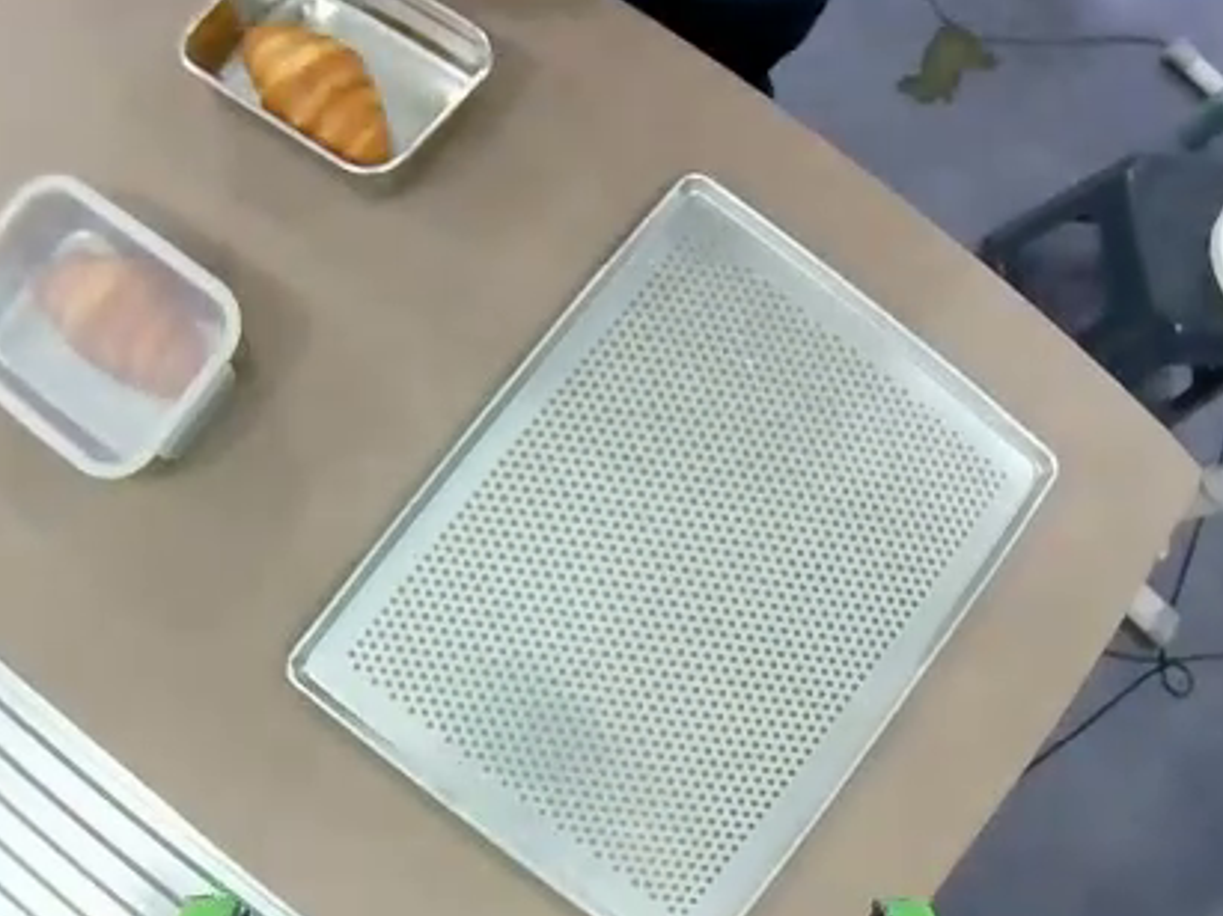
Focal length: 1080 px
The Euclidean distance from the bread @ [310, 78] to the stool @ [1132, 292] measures 104.3 centimetres.
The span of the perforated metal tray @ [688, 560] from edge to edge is 40.7 centimetres.
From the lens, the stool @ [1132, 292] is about 117.0 centimetres away.
